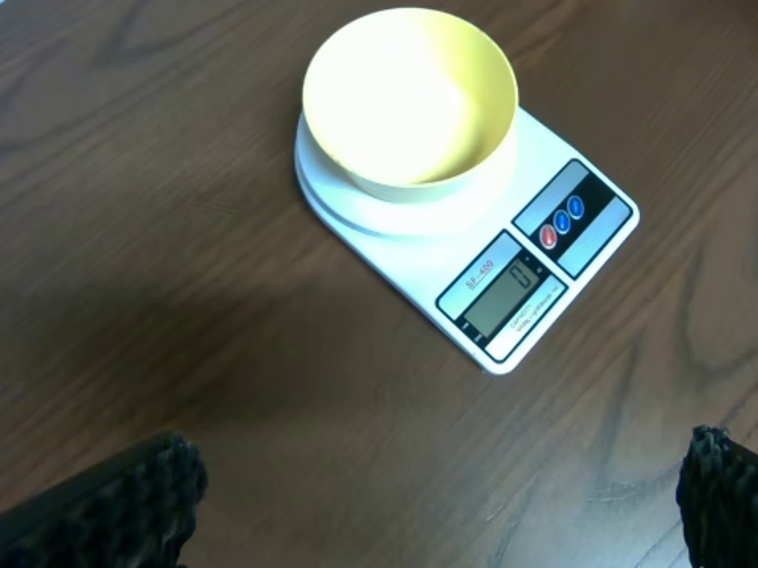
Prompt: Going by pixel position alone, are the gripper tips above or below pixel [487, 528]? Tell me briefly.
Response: The gripper tips appear above pixel [487, 528] in the image.

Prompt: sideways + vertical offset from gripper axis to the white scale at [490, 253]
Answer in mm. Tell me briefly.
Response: Move 27 millimeters right and 52 millimeters down.

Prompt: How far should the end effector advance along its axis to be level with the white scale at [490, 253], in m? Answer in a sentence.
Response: The forward offset of the white scale at [490, 253] from the gripper's fingertips along the approach axis is 0.227 meters.

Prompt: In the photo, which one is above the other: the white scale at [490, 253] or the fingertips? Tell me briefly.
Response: In the photo, the white scale at [490, 253] is above the fingertips.

